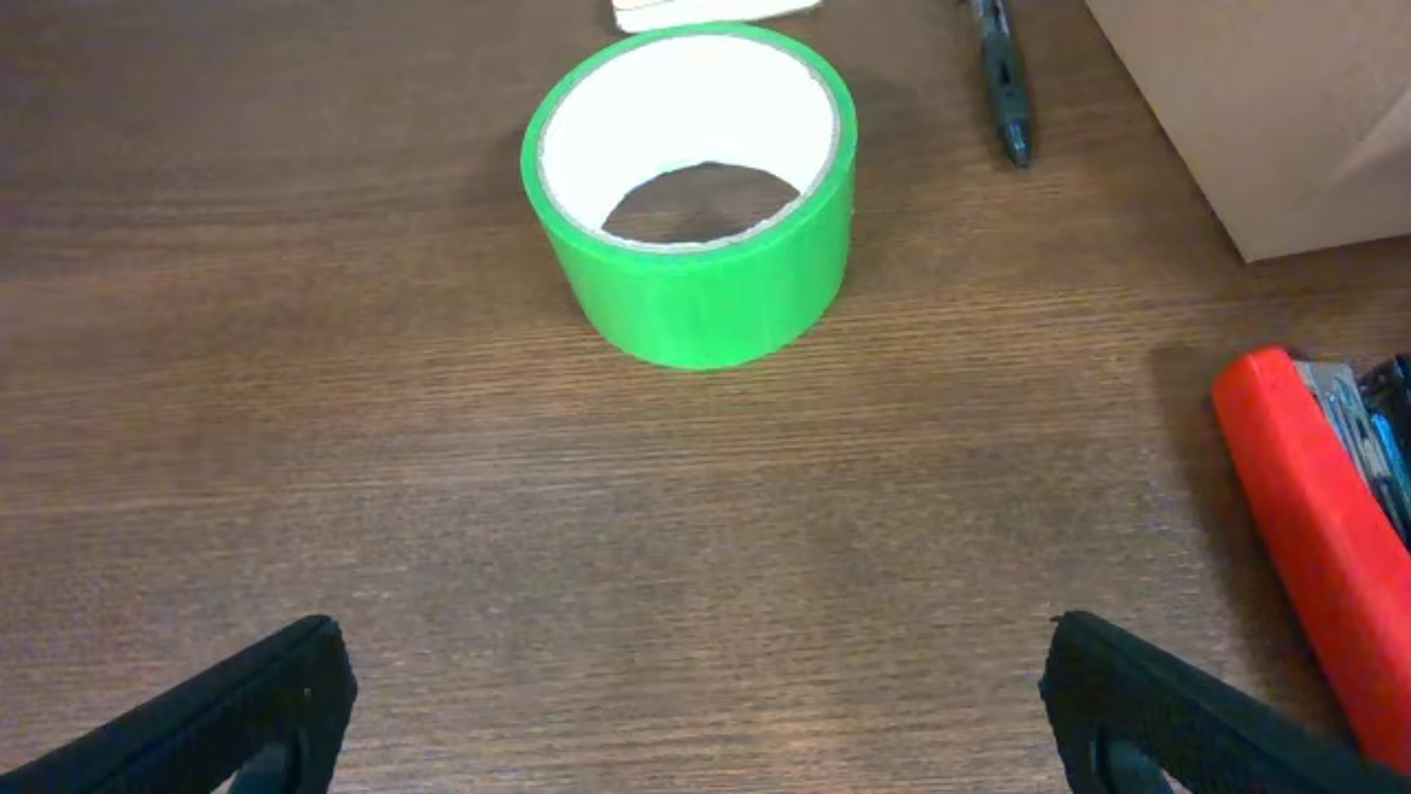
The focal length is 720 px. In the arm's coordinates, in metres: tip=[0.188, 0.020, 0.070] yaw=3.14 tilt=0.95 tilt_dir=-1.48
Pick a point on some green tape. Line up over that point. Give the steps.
Green tape: at (697, 305)
Where the gripper would land: (747, 705)
Error right in the image: about -0.009 m
Error up in the image: about 0.092 m
Image right, in the arm's axes = (cos(yaw), sin(yaw)) = (cos(3.14), sin(3.14)) = (-1.000, 0.002)
Image up, in the arm's axes = (-sin(yaw), cos(yaw)) = (-0.002, -1.000)
Move = error right * image right + error up * image up = -0.009 * (-1.000, 0.002) + 0.092 * (-0.002, -1.000) = (0.009, -0.092) m
Goal = tip + move = (0.188, 0.020) + (0.009, -0.092) = (0.197, -0.072) m
Distance to move = sqrt(0.009^2 + (-0.092)^2) = 0.092 m
Lined up before moving (within 0.02 m)? 0.092 >= 0.02, so no
